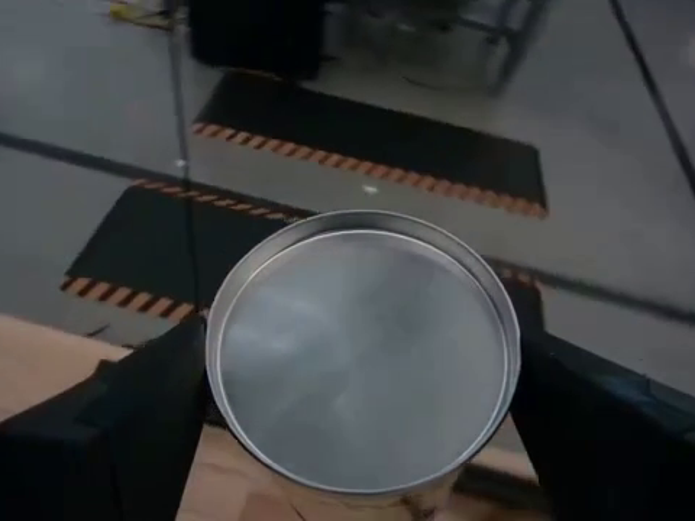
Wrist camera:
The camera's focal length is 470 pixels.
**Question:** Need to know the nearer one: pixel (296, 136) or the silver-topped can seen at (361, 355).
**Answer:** silver-topped can seen at (361, 355)

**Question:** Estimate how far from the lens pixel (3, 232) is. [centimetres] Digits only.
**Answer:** 142.8

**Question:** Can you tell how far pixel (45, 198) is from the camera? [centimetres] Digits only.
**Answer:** 153.8

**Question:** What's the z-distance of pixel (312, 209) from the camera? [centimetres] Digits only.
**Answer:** 170.6

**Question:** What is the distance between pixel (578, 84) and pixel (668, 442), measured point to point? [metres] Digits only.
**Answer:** 3.041

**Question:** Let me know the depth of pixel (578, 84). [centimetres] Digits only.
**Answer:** 265.8

